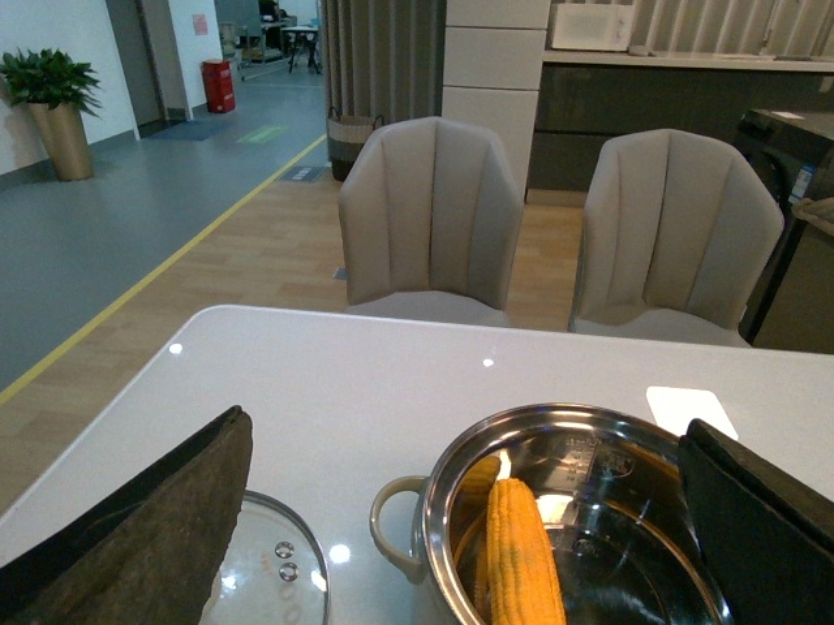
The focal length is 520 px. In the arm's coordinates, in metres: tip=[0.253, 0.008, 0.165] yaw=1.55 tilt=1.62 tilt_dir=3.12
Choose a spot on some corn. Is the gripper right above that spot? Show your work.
Corn: pixel (523, 552)
Going straight down, the gripper lands: below the image
Offset right in the image ≈ 0.062 m
Offset up in the image ≈ 0.141 m
Image right, in the arm's axes = (cos(yaw), sin(yaw)) = (cos(1.55), sin(1.55)) = (0.021, 1.000)
Image up, in the arm's axes = (-sin(yaw), cos(yaw)) = (-1.000, 0.021)
Move = offset right × image right + offset up × image up = 0.062 × (0.021, 1.000) + 0.141 × (-1.000, 0.021) = (-0.140, 0.065) m
Goal = tip + move = (0.253, 0.008) + (-0.140, 0.065) = (0.113, 0.073) m
Length of the move = √((-0.140)² + 0.065²) = 0.154 m
Lined up (within 0.02 m)? 0.154 ≥ 0.02, so no
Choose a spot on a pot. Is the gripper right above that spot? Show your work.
Pot: pixel (574, 414)
Going straight down, the gripper lands: below the image
Offset right in the image ≈ 0.121 m
Offset up in the image ≈ 0.255 m
Image right, in the arm's axes = (cos(yaw), sin(yaw)) = (cos(1.55), sin(1.55)) = (0.021, 1.000)
Image up, in the arm's axes = (-sin(yaw), cos(yaw)) = (-1.000, 0.021)
Move = offset right × image right + offset up × image up = 0.121 × (0.021, 1.000) + 0.255 × (-1.000, 0.021) = (-0.252, 0.126) m
Goal = tip + move = (0.253, 0.008) + (-0.252, 0.126) = (0.001, 0.134) m
Length of the move = √((-0.252)² + 0.126²) = 0.282 m
Lined up (within 0.02 m)? 0.282 ≥ 0.02, so no
